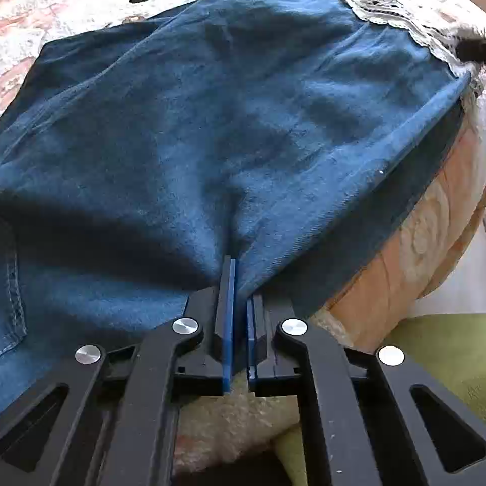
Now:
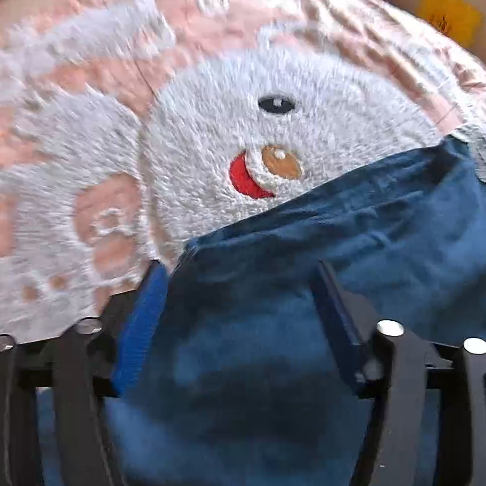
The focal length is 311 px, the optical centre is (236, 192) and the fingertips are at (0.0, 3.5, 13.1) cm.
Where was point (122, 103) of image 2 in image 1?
[36, 28]
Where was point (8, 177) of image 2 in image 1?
out of view
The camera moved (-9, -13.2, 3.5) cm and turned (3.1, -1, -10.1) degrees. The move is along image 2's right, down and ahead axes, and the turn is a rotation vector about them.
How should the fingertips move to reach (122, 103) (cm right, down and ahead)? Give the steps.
Match in image 1: (36, 28)
Lens distortion: too large to triangulate
Estimated depth ≈ 23.5 cm
Right of the camera ≈ -9.3 cm
Down from the camera ≈ -7.3 cm
Offset = (right, down, depth) − fingertips = (-9.3, -7.3, 23.5) − (0.0, 3.5, 13.1) = (-9.3, -10.8, 10.4) cm
Is that point where the fingertips would close? no
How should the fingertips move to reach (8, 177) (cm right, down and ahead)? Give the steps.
Match in image 1: out of view, so can't triangulate
Estimated depth ≈ 18.7 cm
Right of the camera ≈ -17.2 cm
Down from the camera ≈ -1.1 cm
Offset = (right, down, depth) − fingertips = (-17.2, -1.1, 18.7) − (0.0, 3.5, 13.1) = (-17.2, -4.6, 5.6) cm
Is that point where the fingertips would close? no
